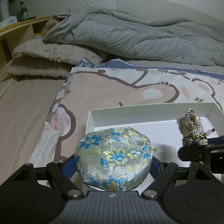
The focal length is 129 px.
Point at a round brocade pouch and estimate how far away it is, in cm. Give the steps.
Position in the image: (114, 159)
Opposite edges: (74, 161), (152, 158)
Size in pixels = √((152 − 74)² + (161 − 158)²) = 78 px
Actual size ≈ 7.3 cm
Distance = focal length × actual size / size in pixels = 129 × 7.3 / 78 = 12.1 cm
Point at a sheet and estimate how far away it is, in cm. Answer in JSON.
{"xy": [121, 90], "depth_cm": 37.1}
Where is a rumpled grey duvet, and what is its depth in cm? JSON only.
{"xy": [146, 38], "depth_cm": 51.0}
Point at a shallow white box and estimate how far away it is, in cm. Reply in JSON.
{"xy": [129, 113], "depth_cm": 26.5}
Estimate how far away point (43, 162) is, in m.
0.210
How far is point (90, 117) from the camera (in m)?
0.251
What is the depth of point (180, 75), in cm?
39.7
